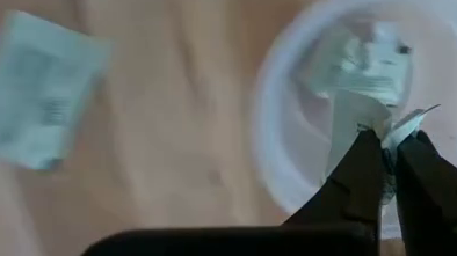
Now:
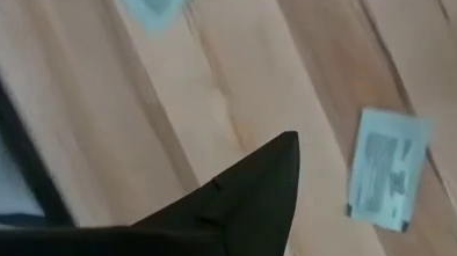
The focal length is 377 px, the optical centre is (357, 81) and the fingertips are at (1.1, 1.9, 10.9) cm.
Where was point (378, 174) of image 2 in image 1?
[25, 97]
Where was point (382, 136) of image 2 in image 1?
[37, 51]
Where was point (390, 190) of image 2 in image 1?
[40, 119]
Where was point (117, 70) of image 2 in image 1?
out of view
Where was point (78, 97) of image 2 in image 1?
out of view
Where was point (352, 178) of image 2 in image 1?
out of view
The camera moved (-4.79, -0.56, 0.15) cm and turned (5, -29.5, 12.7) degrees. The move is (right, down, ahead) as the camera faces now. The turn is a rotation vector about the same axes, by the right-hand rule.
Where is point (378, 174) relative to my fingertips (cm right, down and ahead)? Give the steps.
In image 1: (25, 97)
Lens distortion: small
Corrected for the turn = (25, 97) rotated by (-5, 29.5, -12.7) degrees = (286, 161)
Shift in x = 286 − 378 = -92 px
Pixels from centre = 286 − 357 = -71 px
Depth = (focal length × move right − pixels from centre × move ahead) ÷ shift = (377 × (-4.79) − (-71) × 0.15) ÷ (-92) = (-1805.83 − (-10.65)) ÷ (-92) = -1795.18 ÷ (-92) = 19.5 cm
Right of the camera = (x − centre x) × depth ÷ focal length = (378 − 357) × 19.5 ÷ 377 = 1.1 cm
Down from the camera = (y − centre y) × depth ÷ focal length = (174 − 81) × 19.5 ÷ 377 = 4.8 cm
From the fingertips = (right, down, depth) − fingertips = (1.1, 4.8, 19.5) − (1.1, 1.9, 10.9) = (0.0, 2.9, 8.6) cm
Between the fingers? no
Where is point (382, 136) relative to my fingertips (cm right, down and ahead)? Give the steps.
In image 1: (37, 51)
Lens distortion: small
Corrected for the turn = (37, 51) rotated by (-5, 29.5, -12.7) degrees = (287, 124)
Shift in x = 287 − 382 = -95 px
Pixels from centre = 287 − 357 = -70 px
Depth = (focal length × move right − pixels from centre × move ahead) ÷ shift = (377 × (-4.79) − (-70) × 0.15) ÷ (-95) = (-1805.83 − (-10.5)) ÷ (-95) = -1795.33 ÷ (-95) = 18.9 cm
Right of the camera = (x − centre x) × depth ÷ focal length = (382 − 357) × 18.9 ÷ 377 = 1.3 cm
Down from the camera = (y − centre y) × depth ÷ focal length = (136 − 81) × 18.9 ÷ 377 = 2.8 cm
From the fingertips = (right, down, depth) − fingertips = (1.3, 2.8, 18.9) − (1.1, 1.9, 10.9) = (0.2, 0.9, 8.0) cm
Between the fingers? no
